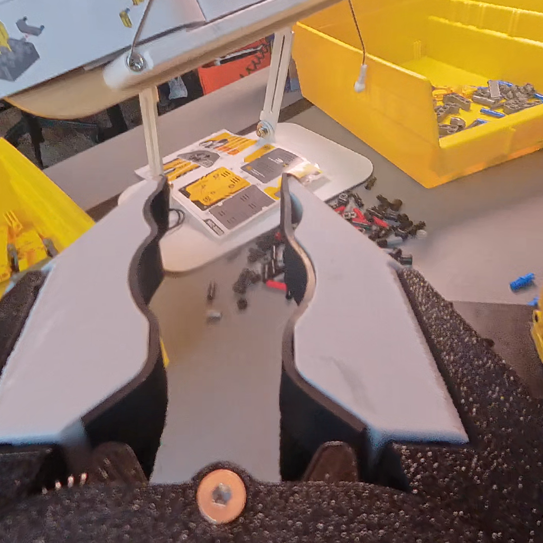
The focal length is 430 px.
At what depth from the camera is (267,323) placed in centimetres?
29.7

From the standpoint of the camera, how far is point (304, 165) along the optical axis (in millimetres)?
411

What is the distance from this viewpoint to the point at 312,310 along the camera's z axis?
0.087 m

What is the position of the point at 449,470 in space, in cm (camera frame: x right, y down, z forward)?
(2.4, 2.7, 6.5)

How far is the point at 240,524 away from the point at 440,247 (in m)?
0.302

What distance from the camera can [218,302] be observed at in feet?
1.034

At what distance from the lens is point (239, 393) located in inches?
10.31

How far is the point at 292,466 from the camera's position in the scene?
228 millimetres

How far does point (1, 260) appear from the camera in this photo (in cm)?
35.5

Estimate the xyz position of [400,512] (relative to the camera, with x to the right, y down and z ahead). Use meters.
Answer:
(0.015, 0.028, 0.056)

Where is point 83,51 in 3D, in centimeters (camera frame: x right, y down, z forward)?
(-10.9, -12.6, 22.1)

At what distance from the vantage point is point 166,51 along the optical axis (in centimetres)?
24.0

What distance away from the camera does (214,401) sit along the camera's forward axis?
260 millimetres
